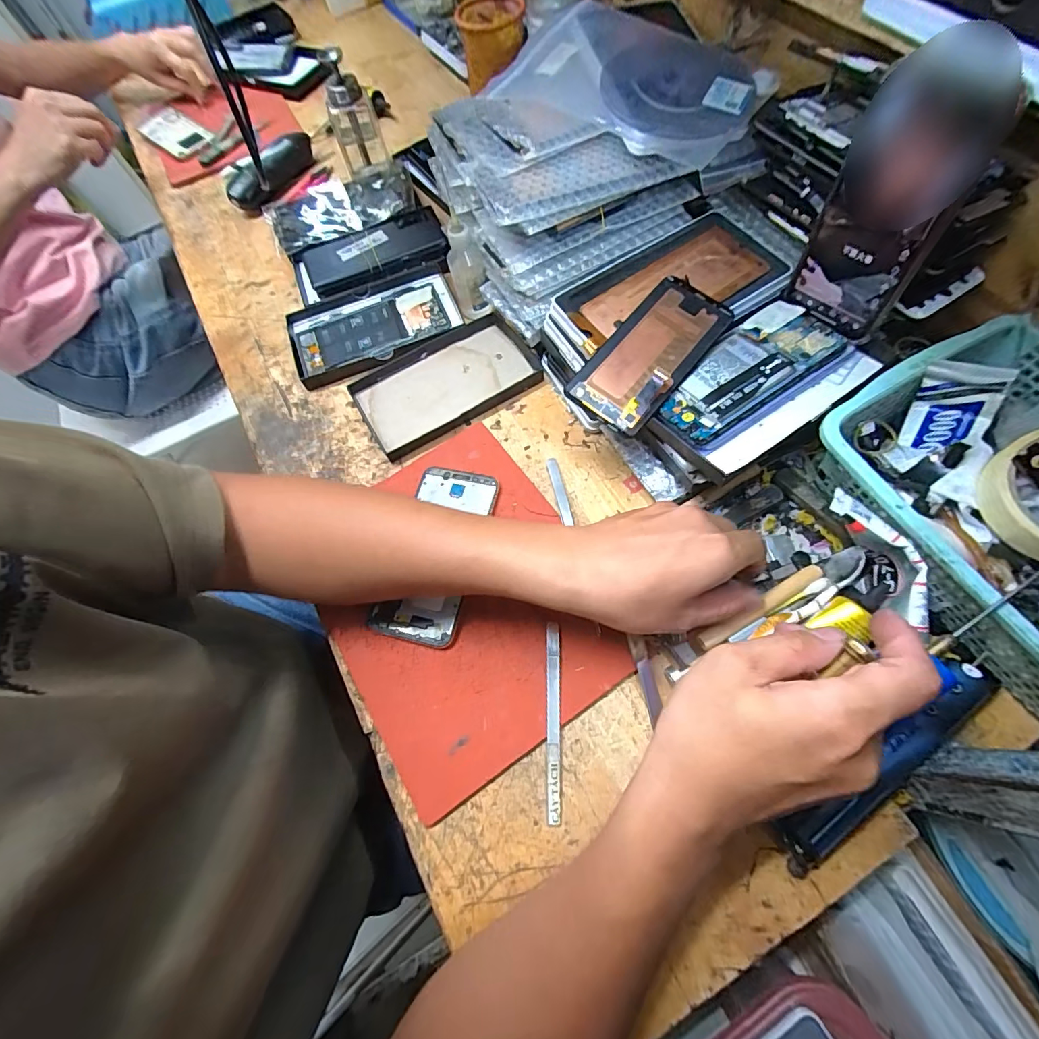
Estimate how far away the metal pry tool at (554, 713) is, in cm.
32.5
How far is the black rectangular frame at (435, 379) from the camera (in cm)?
45.8
